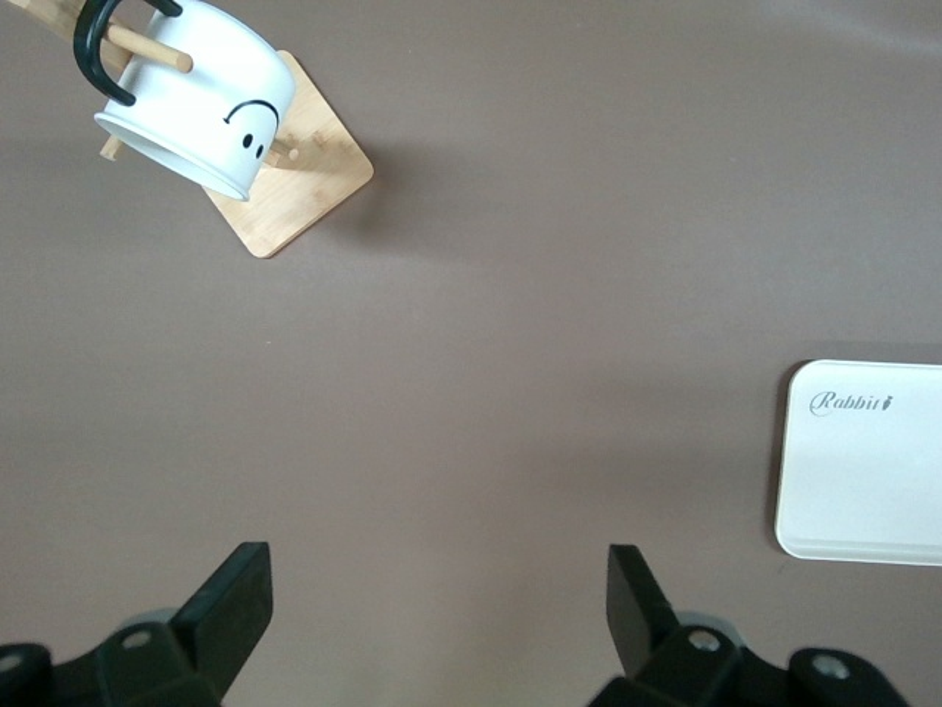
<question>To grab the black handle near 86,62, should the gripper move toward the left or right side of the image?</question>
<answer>left</answer>
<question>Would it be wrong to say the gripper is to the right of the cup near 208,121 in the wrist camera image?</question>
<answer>no</answer>
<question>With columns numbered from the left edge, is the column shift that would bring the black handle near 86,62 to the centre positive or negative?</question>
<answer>positive</answer>
